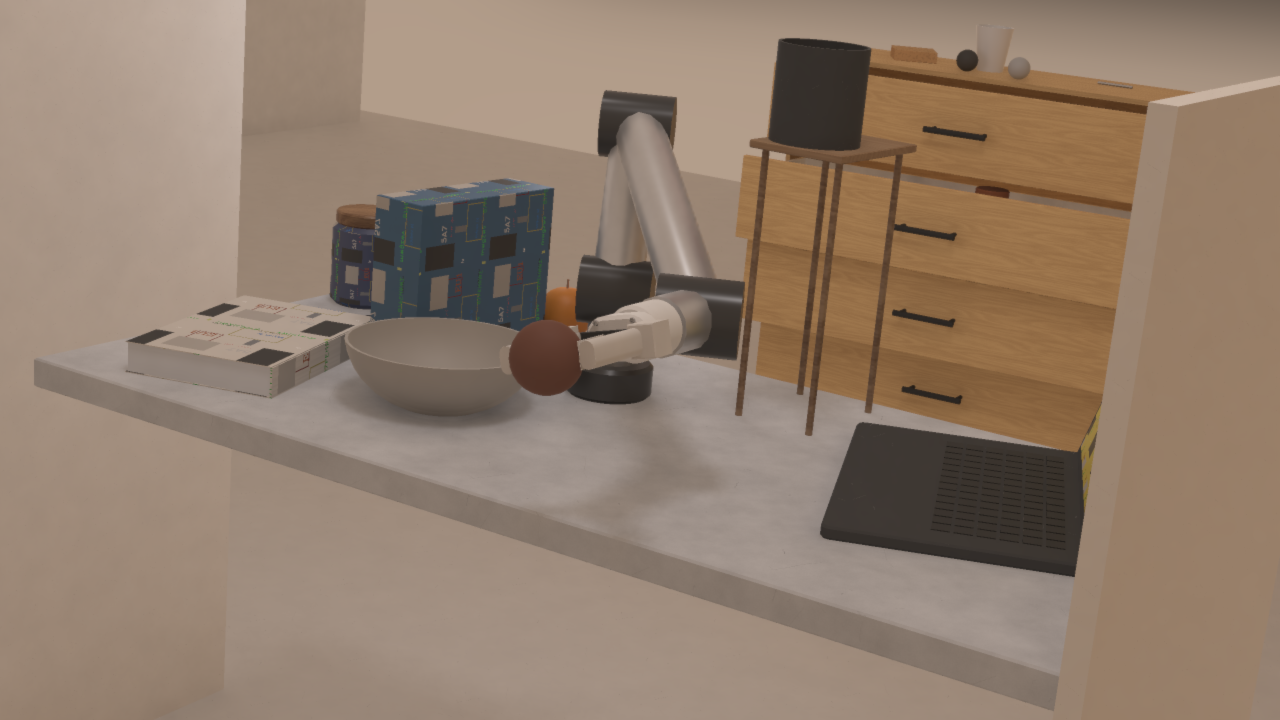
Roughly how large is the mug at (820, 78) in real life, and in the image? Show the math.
Real size ~ 10.1 cm
Edges: (813, 148), (825, 40)
Size in the image = sqrt((825 - 813)**2 + (148 - 40)**2) = 109 px
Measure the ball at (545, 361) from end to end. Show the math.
Real size ~ 5.5 cm
Edges: (545, 320), (545, 395)
Size in the image = 395 - 320 = 75 px
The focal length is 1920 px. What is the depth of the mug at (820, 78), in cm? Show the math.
Distance from the camera = focal length * real size / size in the image = 1920 * 10.1 / 109 = 177.9 cm
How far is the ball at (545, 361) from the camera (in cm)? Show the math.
Distance from the camera = focal length * real size / size in the image = 1920 * 5.5 / 75 = 140.8 cm
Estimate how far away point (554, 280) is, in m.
5.23
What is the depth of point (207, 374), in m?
1.86
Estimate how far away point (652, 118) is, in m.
1.93
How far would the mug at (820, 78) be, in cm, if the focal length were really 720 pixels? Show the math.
Distance from the camera = focal length * real size / size in the image = 720 * 10.1 / 109 = 66.7 cm
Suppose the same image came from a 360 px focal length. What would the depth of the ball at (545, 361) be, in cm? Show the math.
Distance from the camera = focal length * real size / size in the image = 360 * 5.5 / 75 = 26.4 cm
